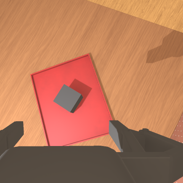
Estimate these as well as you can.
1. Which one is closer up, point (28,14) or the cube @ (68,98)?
The cube @ (68,98)
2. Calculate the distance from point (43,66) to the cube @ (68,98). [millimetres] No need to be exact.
167 mm
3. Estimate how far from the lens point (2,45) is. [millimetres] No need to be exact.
495 mm
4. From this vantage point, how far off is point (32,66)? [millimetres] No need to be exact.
475 mm
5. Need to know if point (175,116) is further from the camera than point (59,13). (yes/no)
No
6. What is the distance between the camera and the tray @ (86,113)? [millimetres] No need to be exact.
438 mm
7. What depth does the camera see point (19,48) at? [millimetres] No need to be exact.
490 mm
